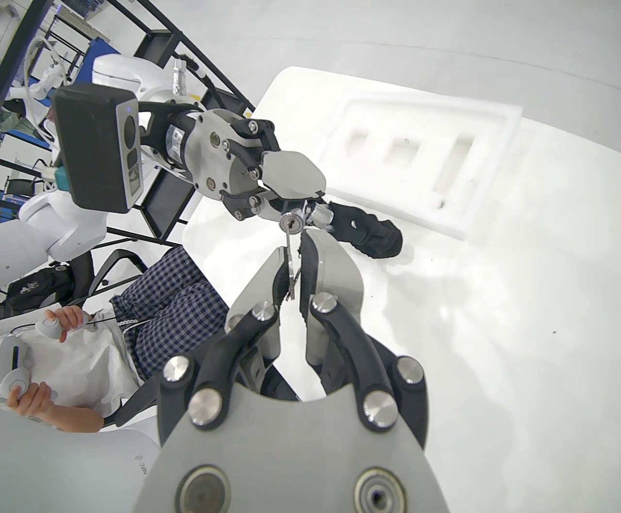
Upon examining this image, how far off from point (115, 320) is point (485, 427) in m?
1.000

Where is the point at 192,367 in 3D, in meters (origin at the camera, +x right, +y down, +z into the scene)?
(-0.033, 0.037, 0.069)

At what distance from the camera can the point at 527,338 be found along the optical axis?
11.03 inches

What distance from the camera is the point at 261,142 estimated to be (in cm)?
18.1

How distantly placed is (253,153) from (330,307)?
141 millimetres

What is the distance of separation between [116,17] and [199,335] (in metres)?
5.978

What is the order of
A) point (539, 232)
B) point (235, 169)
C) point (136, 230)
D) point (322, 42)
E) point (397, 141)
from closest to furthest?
point (235, 169) → point (539, 232) → point (397, 141) → point (322, 42) → point (136, 230)

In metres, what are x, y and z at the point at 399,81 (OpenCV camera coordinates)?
(0.502, -0.831, 1.121)

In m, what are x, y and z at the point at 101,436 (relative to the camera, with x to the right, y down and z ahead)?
(-0.284, 0.274, 0.301)

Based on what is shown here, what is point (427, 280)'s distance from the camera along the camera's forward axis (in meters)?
0.358

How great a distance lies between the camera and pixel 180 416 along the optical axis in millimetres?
60

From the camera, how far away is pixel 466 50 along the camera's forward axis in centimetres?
98.0

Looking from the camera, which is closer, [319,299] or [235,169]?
[319,299]

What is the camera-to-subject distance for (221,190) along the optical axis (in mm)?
201

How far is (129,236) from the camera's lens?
996 mm

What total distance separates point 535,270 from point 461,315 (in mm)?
115

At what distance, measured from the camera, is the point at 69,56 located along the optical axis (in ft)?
10.161

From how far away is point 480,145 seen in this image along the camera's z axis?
0.327 meters

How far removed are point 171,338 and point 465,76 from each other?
5.128 ft

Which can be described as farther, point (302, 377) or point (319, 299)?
point (302, 377)

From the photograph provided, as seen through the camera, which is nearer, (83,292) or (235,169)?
(235,169)

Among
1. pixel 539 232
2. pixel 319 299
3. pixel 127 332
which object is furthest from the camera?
pixel 127 332

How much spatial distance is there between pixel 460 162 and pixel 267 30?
7.190 ft
